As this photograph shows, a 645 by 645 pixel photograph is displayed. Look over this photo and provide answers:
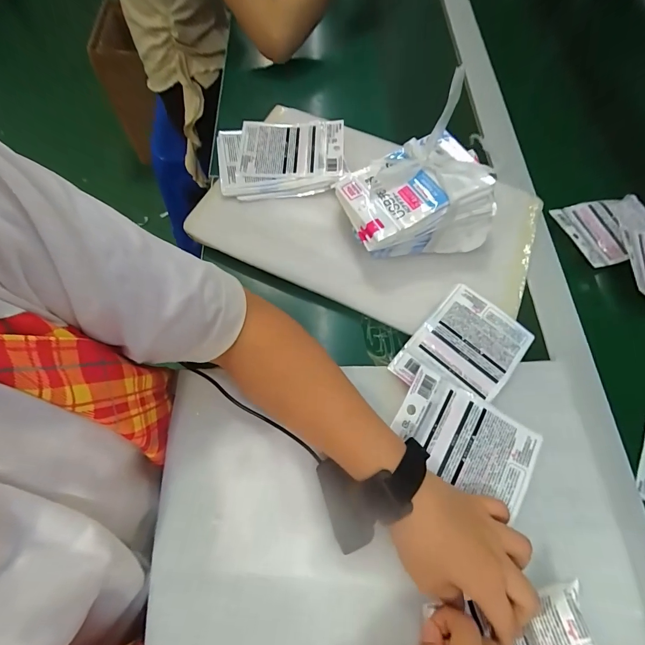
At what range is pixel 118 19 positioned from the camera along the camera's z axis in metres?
0.963

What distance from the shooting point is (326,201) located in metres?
0.434

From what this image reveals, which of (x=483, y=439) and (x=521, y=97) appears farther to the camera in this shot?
(x=521, y=97)

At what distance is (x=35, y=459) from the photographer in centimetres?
19.0

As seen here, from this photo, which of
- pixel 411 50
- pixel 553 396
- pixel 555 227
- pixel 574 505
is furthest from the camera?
pixel 411 50

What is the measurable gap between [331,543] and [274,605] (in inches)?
2.59

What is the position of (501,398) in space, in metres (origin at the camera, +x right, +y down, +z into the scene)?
(0.183, 0.077, 0.351)

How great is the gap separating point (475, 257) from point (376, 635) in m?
0.379

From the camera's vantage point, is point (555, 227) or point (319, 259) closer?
point (319, 259)

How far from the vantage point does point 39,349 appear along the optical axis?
193mm

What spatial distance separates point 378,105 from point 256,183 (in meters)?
0.438

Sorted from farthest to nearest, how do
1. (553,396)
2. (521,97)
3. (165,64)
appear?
(521,97), (165,64), (553,396)

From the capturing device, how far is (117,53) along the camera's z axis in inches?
39.26

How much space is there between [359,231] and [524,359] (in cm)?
22.8

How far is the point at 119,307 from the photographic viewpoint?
0.734 feet

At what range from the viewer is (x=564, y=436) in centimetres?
34.1

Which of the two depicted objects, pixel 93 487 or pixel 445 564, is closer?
pixel 93 487

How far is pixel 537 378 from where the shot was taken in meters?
0.364

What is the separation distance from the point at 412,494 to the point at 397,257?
0.849 ft

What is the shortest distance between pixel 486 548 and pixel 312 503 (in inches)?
5.51

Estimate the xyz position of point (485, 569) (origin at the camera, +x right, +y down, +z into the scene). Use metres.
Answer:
(0.119, 0.180, 0.250)

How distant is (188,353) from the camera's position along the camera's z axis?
296 millimetres

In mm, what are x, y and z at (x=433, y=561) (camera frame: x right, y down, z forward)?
(81, 174, 250)
